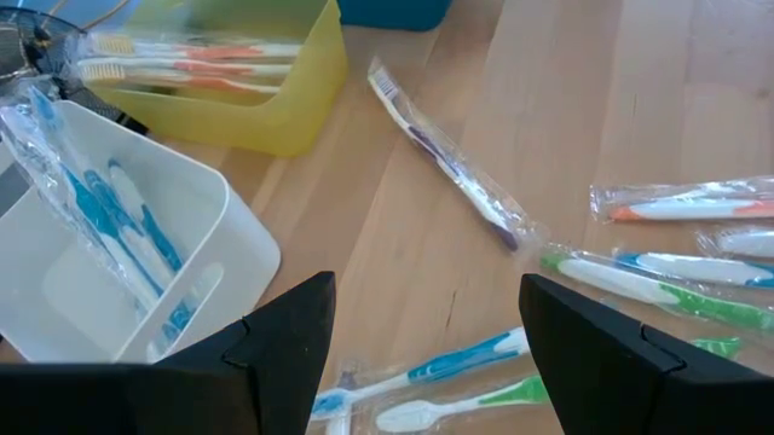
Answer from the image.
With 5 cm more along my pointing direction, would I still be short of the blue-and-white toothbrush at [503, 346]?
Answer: Yes.
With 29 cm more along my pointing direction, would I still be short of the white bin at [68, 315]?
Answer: No.
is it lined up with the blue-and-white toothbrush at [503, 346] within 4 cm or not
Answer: No.
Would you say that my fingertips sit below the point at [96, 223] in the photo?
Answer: Yes.
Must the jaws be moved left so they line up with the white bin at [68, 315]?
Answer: Yes.
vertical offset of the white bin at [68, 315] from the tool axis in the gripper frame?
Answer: 10.8 cm down.
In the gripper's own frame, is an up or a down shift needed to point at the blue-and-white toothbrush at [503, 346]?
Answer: Down.
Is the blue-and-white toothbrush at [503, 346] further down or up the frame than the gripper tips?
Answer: Down.
